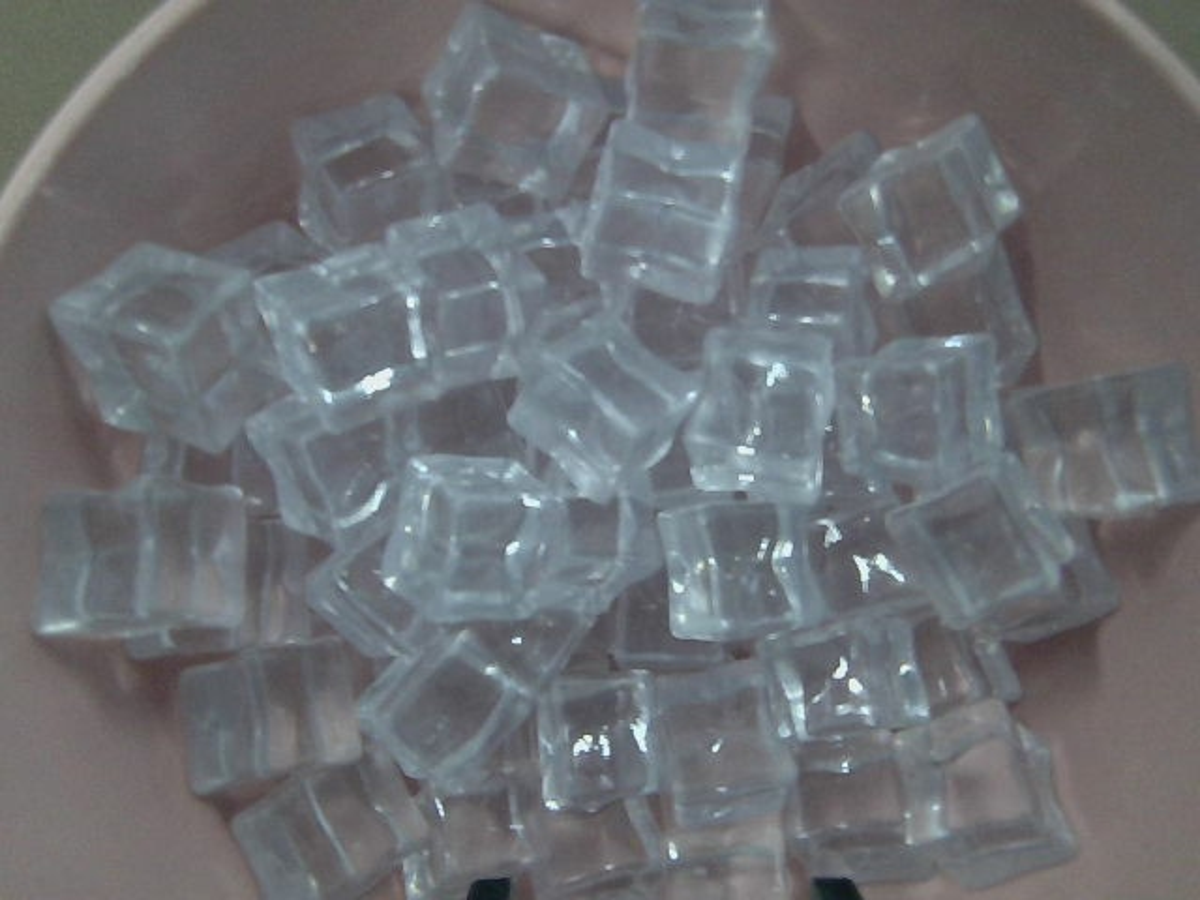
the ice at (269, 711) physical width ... 1.2 in
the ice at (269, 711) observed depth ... 6.2 in
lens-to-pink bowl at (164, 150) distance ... 5.5 in
